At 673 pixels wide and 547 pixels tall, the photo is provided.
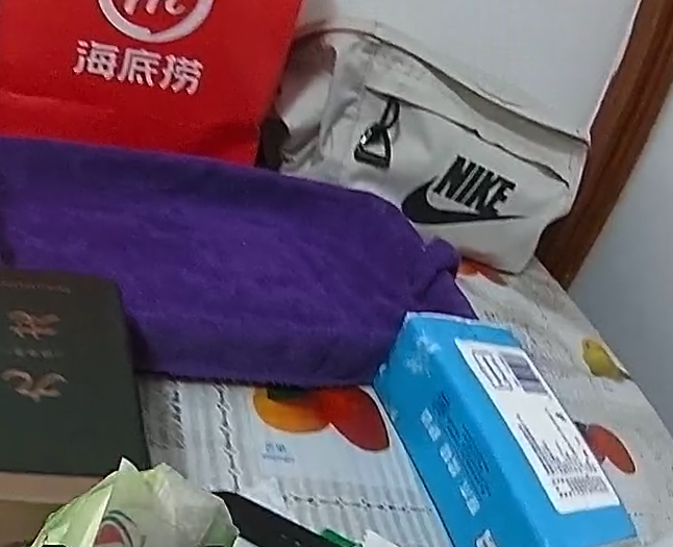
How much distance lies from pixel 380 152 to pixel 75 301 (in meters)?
0.375

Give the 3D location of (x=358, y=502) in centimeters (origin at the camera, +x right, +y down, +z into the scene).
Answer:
(1.4, 11.0, 30.2)

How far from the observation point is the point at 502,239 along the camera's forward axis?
64.3cm

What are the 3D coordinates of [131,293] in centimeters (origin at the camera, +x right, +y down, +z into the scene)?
(-11.7, 1.0, 35.5)

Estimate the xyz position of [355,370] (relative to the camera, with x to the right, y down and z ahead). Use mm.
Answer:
(11, 54, 363)

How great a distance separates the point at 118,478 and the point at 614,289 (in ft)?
2.703

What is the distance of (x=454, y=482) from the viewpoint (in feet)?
1.024

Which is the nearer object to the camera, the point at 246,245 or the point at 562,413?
the point at 562,413

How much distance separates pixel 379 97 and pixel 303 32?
0.289 ft

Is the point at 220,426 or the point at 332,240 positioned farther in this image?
the point at 332,240

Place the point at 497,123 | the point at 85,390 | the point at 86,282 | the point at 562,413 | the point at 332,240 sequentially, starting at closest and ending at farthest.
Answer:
1. the point at 85,390
2. the point at 86,282
3. the point at 562,413
4. the point at 332,240
5. the point at 497,123

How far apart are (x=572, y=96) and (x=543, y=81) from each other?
0.057m

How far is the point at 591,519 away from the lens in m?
0.283

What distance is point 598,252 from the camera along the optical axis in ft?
2.773

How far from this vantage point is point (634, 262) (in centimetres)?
79.0

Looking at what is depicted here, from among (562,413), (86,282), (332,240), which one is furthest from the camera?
(332,240)

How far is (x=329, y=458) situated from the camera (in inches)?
12.47

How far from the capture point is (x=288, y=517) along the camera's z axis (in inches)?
10.75

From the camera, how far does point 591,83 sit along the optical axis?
0.786 m

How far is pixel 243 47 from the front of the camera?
480 mm

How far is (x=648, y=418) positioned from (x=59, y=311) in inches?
21.41

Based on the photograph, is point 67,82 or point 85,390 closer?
point 85,390

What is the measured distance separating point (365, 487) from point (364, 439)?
0.035 m
